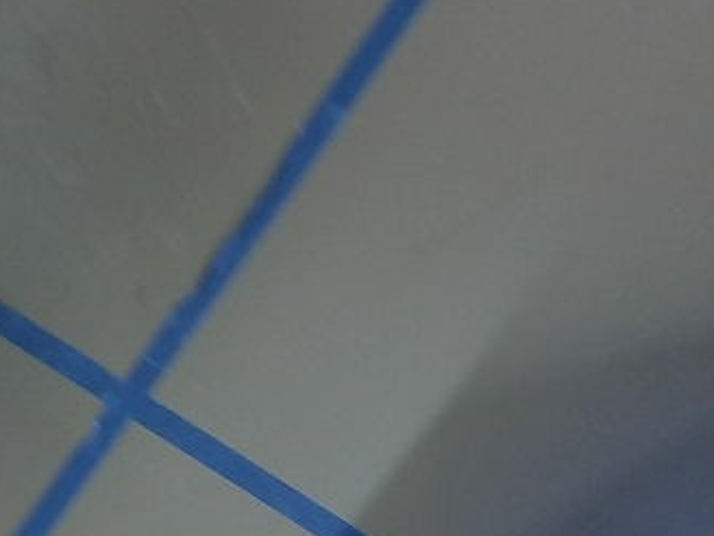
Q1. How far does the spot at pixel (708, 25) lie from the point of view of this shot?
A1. I'd say 13.5 inches.

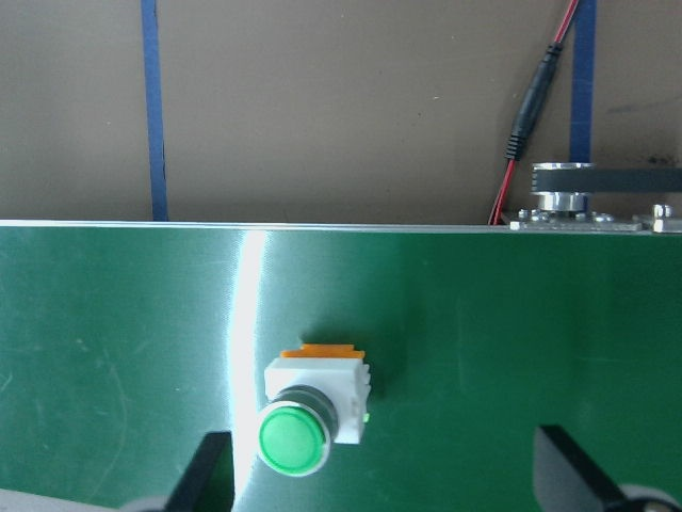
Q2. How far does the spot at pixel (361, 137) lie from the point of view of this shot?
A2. I'd say 10.9 inches.

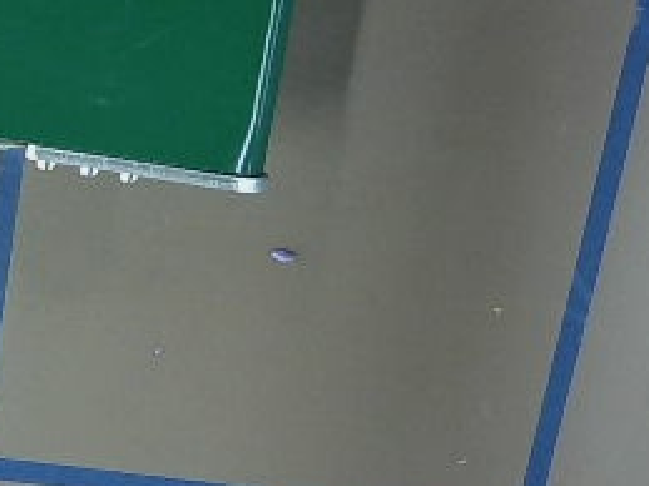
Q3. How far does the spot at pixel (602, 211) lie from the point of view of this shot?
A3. I'd say 19.3 inches.

